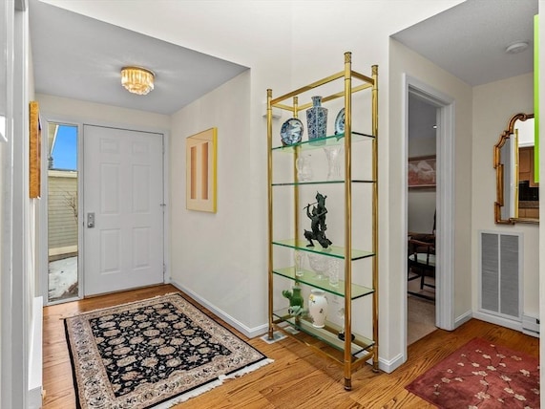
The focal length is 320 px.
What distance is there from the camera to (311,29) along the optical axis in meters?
2.79

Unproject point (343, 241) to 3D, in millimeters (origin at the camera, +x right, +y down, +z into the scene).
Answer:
(581, 301, 2570)

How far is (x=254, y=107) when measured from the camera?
2.78m

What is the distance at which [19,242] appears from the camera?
139 cm

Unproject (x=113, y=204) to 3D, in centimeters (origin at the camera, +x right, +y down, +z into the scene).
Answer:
(-202, -1, 405)

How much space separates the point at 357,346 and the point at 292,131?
1.72 m

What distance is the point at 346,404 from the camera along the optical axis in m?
1.88

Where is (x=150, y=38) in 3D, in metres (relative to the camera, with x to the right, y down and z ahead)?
(-0.87, -1.18, 2.28)

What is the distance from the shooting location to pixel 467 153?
3110mm

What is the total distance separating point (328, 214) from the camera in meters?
2.69

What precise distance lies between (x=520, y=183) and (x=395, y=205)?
5.15 ft

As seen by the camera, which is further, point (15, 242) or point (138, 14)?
point (138, 14)

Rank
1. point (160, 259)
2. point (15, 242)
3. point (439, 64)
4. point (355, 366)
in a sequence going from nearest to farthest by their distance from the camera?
point (15, 242), point (355, 366), point (439, 64), point (160, 259)

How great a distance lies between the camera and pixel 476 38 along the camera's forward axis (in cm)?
223

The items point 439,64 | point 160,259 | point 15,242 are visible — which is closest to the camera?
point 15,242

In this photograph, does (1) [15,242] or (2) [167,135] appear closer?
(1) [15,242]

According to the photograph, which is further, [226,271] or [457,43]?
[226,271]

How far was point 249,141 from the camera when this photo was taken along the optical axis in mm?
2785

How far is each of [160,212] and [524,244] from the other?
4187 millimetres

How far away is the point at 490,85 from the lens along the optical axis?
120 inches

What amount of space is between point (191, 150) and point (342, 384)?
9.58ft

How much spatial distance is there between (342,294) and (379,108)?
4.41 ft

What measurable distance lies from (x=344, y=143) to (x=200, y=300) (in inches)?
95.8
